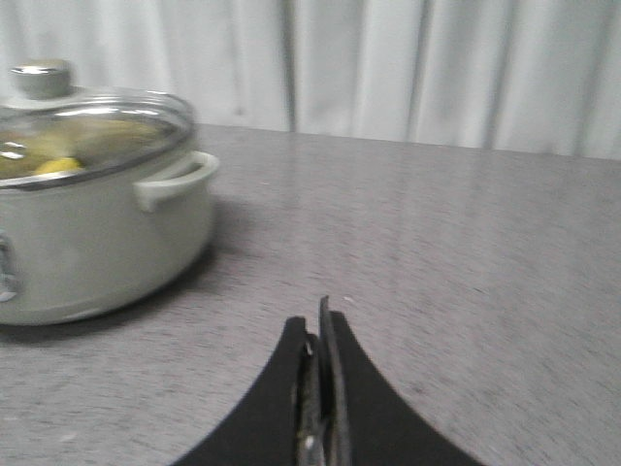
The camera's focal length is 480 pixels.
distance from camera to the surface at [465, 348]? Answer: ~37.7 cm.
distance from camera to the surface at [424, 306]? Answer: ~42.1 cm.
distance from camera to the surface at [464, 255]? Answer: ~48.9 cm.
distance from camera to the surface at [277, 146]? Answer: ~76.4 cm.
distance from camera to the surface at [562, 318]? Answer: ~40.5 cm.
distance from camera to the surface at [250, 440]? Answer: ~6.7 cm.
